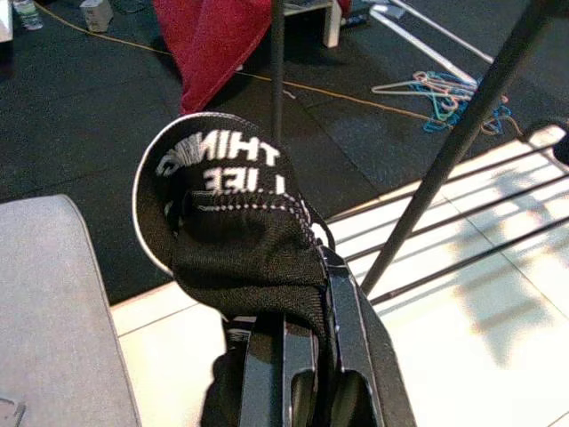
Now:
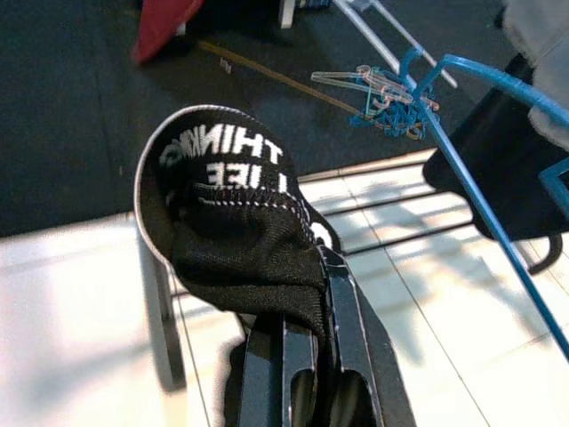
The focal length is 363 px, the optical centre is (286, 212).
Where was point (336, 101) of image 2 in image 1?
[404, 111]
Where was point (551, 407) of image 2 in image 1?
out of view
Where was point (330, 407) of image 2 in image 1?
on the gripper
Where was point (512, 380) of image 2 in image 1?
out of view
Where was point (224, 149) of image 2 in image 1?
moved
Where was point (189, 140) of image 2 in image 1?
moved
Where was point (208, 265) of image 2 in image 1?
on the gripper
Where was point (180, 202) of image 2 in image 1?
on the gripper
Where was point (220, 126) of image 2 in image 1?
moved
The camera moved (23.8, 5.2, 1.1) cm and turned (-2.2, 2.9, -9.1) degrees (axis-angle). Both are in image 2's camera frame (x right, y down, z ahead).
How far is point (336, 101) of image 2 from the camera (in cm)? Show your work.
In image 1: (404, 111)
Lens distortion: small
Without the rotation = (404, 111) rotated by (2.2, -2.9, 9.1) degrees = (401, 116)
Shift in x = 401 - 336 = 65 px
Pixels from centre = 401 - 286 = 115 px
Depth = (focal length * move right - pixels from centre * move ahead) / shift = (363 * 23.8 - 115 * 1.1) / 65 = (8639.4 - 126.5) / 65 = 8512.9 / 65 = 131.0 cm
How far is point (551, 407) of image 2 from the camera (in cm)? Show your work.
In image 1: out of view, so can't triangulate
Depth ≈ 83.2 cm
